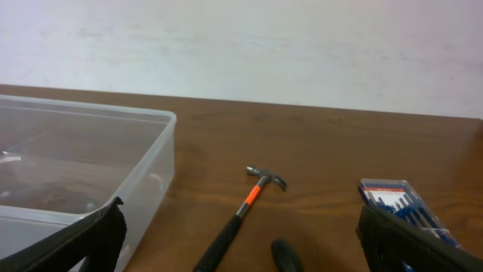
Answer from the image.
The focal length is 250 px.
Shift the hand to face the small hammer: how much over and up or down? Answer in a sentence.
17 millimetres to the left and 151 millimetres down should do it.
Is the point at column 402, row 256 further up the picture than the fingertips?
No.
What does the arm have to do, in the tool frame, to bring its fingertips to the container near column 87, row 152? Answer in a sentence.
Measured from the fingertips in the gripper's own frame, the container near column 87, row 152 lies 231 millimetres to the left, 106 millimetres down and 251 millimetres forward.
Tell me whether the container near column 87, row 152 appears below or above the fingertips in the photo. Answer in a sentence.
The container near column 87, row 152 appears above the fingertips in the photo.
